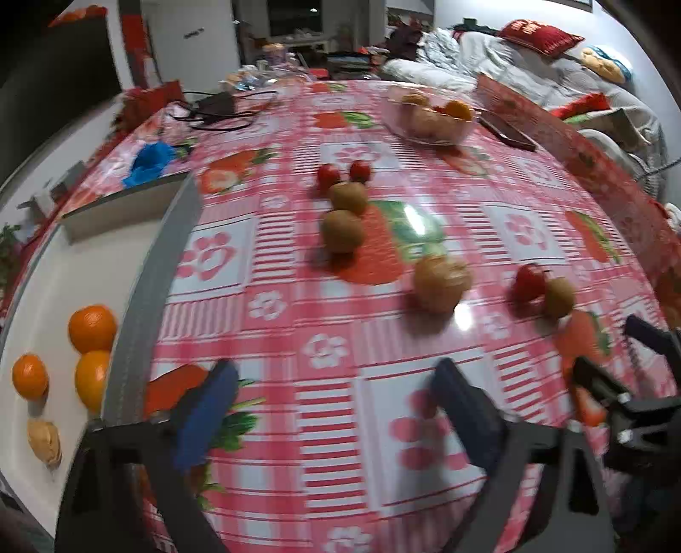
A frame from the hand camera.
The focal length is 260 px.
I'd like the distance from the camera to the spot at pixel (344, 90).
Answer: 16.5 inches
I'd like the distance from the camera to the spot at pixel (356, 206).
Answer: 6.5 inches
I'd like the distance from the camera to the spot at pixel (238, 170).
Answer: 9.0 inches
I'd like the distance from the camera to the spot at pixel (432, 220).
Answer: 7.0 inches
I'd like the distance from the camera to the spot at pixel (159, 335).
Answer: 5.1 inches
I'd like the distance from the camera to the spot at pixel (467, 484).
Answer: 3.2 inches
